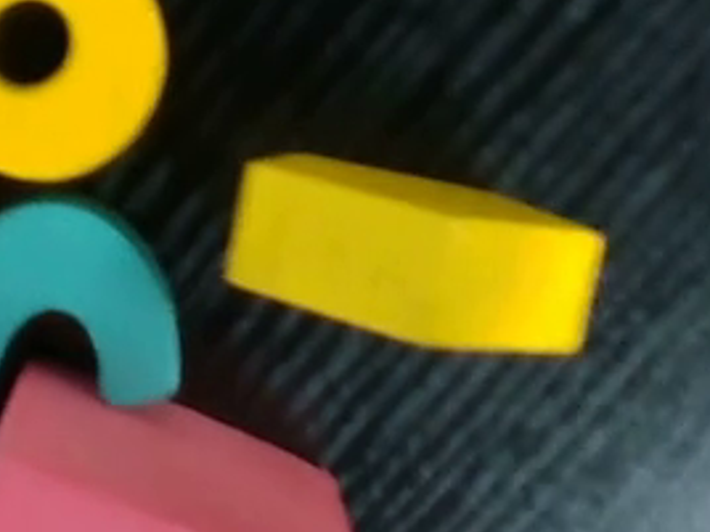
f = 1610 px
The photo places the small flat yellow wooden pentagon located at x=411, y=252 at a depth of 5.8 inches.
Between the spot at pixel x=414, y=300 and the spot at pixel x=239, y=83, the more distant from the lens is the spot at pixel x=239, y=83.
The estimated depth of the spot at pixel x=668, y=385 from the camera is 7.1 inches.
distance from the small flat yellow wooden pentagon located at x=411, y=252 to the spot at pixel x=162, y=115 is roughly 1.5 inches
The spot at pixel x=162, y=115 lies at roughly 6.7 inches from the camera.
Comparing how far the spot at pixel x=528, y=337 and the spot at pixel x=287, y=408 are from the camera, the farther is the spot at pixel x=287, y=408.
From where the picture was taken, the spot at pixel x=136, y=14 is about 6.3 inches away.
